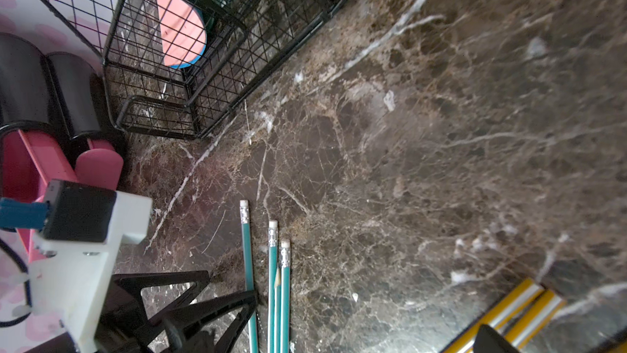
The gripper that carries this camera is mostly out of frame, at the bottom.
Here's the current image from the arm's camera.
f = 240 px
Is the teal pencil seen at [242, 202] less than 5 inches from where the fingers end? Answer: no
